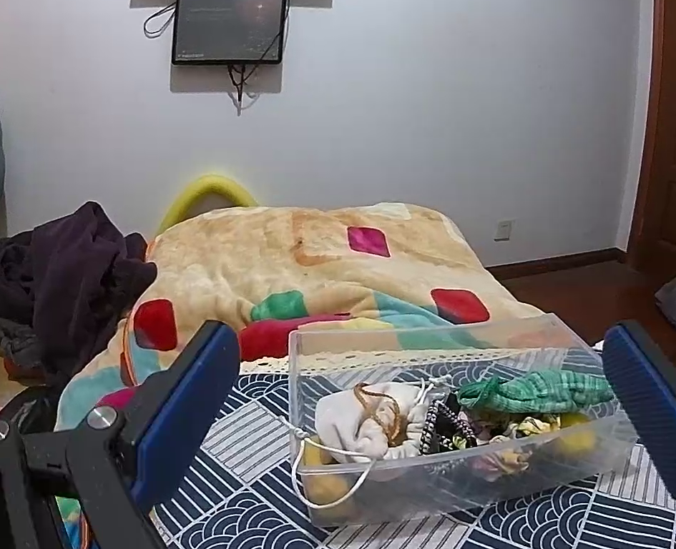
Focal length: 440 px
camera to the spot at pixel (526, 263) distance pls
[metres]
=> About 2.056 metres
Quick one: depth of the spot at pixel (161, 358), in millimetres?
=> About 663 millimetres
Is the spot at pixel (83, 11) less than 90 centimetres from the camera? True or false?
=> False
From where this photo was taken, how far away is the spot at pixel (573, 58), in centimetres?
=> About 165.2 centimetres
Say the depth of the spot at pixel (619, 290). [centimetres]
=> About 185.9 centimetres
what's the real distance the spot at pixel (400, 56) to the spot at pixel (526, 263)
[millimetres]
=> About 1193 millimetres
